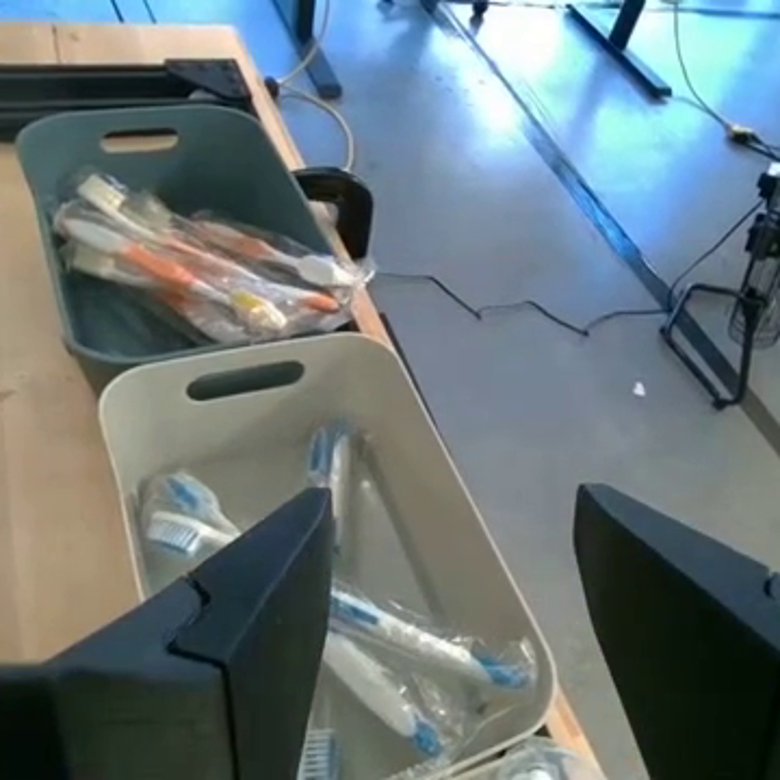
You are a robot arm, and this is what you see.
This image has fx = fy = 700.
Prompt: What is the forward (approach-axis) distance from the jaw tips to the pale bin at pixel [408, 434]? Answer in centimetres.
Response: That'd be 21.3 cm.

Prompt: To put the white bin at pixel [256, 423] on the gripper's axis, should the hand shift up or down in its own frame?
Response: It's down.

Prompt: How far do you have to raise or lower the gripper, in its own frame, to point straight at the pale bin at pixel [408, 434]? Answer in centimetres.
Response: It's 8.3 cm down.

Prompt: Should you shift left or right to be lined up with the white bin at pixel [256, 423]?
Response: The answer is left.

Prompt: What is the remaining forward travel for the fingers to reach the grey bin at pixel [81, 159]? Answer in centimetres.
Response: About 35.2 cm, forward only.

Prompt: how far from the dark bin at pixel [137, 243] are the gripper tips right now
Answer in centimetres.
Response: My estimate: 33.3 cm.

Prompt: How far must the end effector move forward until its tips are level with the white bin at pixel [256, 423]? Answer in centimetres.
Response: 23.3 cm ahead.

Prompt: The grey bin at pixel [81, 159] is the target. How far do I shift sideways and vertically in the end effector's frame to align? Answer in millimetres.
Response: You'd move 206 mm to the left and 38 mm up.

